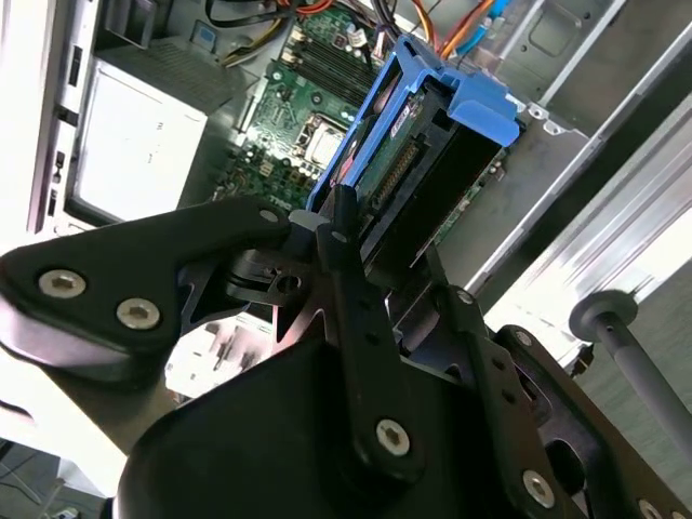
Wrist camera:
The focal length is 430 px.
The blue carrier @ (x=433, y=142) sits 12.0 centimetres from the camera.
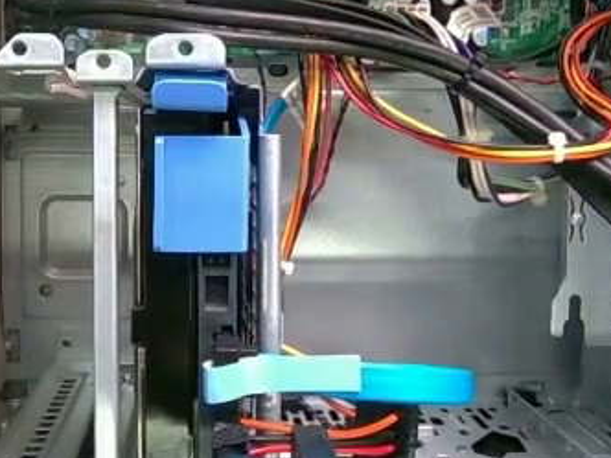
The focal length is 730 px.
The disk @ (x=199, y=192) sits 15.9 centimetres from the camera.
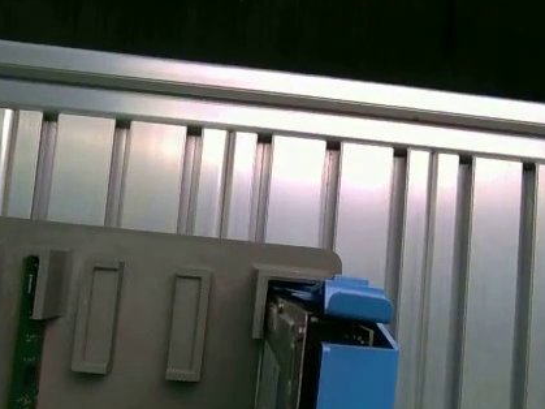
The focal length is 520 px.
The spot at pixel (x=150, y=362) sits 26.6 centimetres from the camera.
